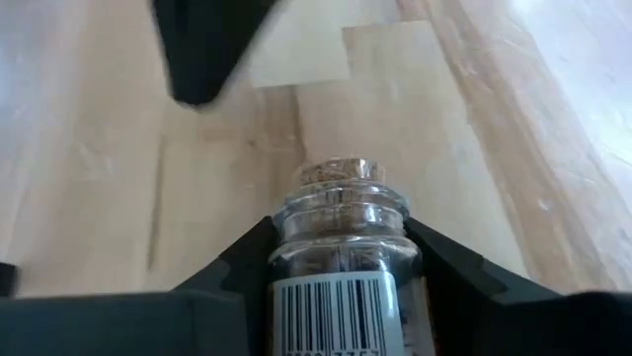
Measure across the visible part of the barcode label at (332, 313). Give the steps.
Actual span: about 2.6 cm
Opposite edges: (274, 313), (398, 313)
Span in the image = 398 - 274 = 124 px
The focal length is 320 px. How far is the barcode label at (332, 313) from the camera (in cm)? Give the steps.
Depth = focal length * actual span / span in the image = 320 * 2.6 / 124 = 6.7 cm
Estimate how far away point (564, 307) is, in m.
0.043
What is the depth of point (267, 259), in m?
0.080
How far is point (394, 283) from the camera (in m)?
0.068
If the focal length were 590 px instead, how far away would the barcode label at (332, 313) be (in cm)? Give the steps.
Depth = focal length * actual span / span in the image = 590 * 2.6 / 124 = 12.4 cm
